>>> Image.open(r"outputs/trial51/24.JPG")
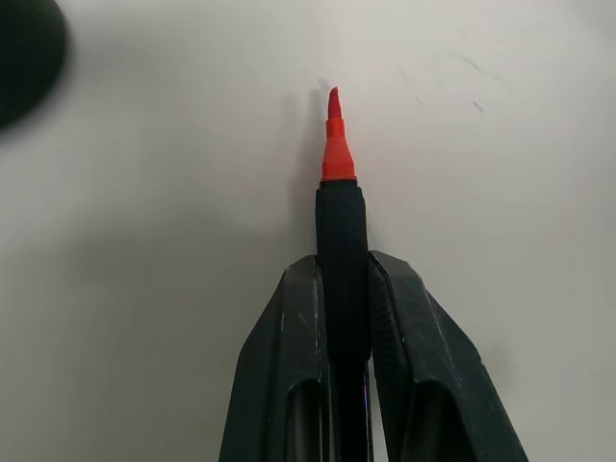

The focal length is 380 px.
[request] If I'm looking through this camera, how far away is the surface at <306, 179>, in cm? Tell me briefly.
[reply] Looks like 11.0 centimeters.
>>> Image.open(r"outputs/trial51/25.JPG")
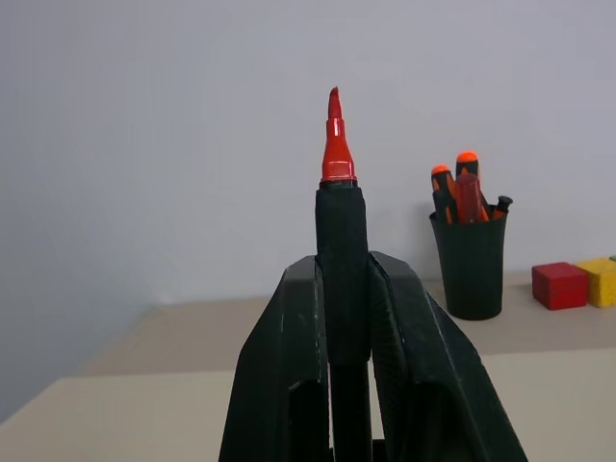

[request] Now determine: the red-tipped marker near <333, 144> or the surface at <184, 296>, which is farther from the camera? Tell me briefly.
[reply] The surface at <184, 296>, it's more distant.
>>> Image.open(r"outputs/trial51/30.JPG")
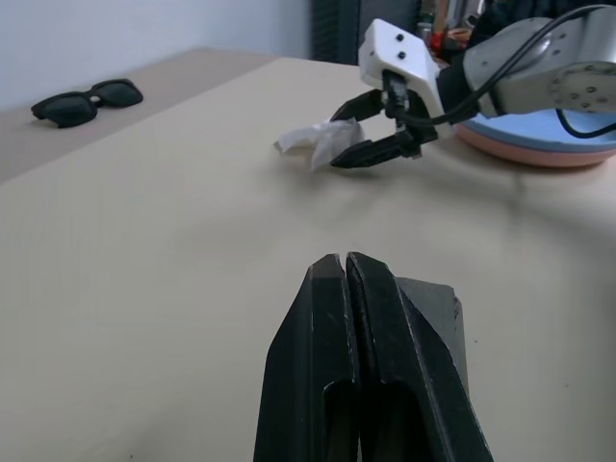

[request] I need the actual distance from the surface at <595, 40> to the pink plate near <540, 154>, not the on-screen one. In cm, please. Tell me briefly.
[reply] Approximately 12.7 centimeters.
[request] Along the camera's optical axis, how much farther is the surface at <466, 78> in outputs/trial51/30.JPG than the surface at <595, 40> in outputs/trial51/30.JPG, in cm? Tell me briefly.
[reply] About 4.9 centimeters further away.
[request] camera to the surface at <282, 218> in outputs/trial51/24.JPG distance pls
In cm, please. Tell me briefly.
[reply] The surface at <282, 218> in outputs/trial51/24.JPG sits about 10.7 centimeters away.
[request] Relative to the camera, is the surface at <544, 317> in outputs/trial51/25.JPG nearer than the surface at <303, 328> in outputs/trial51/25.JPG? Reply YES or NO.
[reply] NO
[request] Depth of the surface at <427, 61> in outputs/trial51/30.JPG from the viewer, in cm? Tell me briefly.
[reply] Close to 29.7 centimeters.
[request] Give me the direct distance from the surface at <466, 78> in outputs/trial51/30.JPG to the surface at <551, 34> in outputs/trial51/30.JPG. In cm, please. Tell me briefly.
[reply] roughly 6.1 centimeters
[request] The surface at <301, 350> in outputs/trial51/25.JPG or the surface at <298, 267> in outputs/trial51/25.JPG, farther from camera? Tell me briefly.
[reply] The surface at <298, 267> in outputs/trial51/25.JPG is farther.
